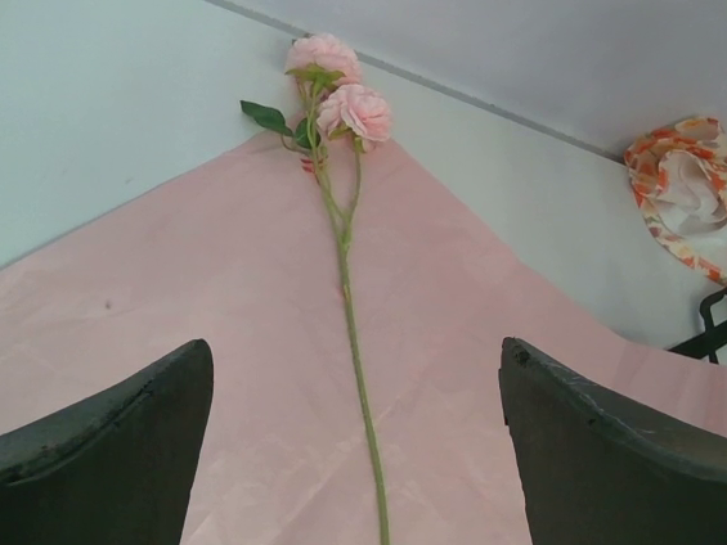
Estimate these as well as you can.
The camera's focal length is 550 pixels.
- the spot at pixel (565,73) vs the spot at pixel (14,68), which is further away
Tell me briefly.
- I'd go with the spot at pixel (565,73).
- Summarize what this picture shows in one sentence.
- A long-stemmed sprig of pink flowers lies on a pink sheet over a white surface, with two dark gripper fingers in the foreground and a patterned gathered item at the right.
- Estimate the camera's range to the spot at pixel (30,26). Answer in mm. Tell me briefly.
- Roughly 492 mm from the viewpoint.
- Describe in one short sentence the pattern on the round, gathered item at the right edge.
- It has a blotchy orange and red print on a pale background.
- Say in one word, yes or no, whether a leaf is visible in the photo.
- Yes
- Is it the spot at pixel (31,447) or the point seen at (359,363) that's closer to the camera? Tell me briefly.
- The spot at pixel (31,447), by the look of it.
